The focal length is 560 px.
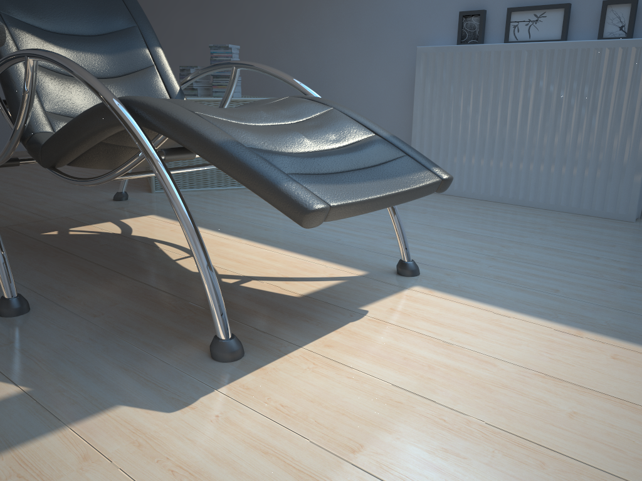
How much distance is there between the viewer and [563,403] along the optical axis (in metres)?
1.07

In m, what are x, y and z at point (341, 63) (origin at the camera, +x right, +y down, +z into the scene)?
(0.13, -1.14, 3.56)

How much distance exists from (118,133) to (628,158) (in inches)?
85.5

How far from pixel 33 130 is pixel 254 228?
0.90m

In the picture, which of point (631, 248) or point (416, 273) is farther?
point (631, 248)

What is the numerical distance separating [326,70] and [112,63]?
176 cm

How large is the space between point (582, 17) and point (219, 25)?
2621mm

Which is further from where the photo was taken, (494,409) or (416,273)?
(416,273)

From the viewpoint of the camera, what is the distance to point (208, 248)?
204 centimetres

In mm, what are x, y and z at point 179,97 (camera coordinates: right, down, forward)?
(-573, -581, 2255)

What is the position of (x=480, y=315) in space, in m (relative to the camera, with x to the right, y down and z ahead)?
(0.42, 0.20, 1.47)

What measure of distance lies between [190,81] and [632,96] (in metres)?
1.92

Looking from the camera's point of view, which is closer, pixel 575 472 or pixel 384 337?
pixel 575 472

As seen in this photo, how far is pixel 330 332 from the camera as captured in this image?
1.36m

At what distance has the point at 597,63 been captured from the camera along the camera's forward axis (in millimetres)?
2510

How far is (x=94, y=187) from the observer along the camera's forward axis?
319 cm

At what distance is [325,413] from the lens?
1.02m

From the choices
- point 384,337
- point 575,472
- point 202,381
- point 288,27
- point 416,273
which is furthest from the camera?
point 288,27

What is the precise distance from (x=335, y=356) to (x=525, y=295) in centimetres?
69

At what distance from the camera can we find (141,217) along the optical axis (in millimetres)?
2492

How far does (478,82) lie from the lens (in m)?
2.88

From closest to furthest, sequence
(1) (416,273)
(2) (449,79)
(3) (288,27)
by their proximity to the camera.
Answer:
(1) (416,273) < (2) (449,79) < (3) (288,27)

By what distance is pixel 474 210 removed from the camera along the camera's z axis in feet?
9.03
